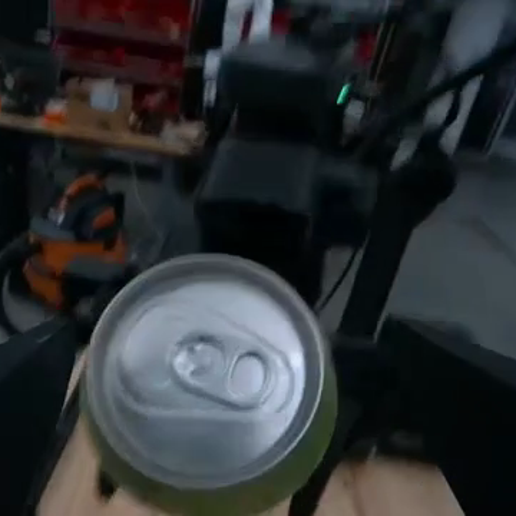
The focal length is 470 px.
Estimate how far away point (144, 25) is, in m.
3.647
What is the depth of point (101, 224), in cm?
233.7
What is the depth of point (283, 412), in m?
0.117
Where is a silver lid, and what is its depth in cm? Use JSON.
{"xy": [204, 373], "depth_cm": 12.1}
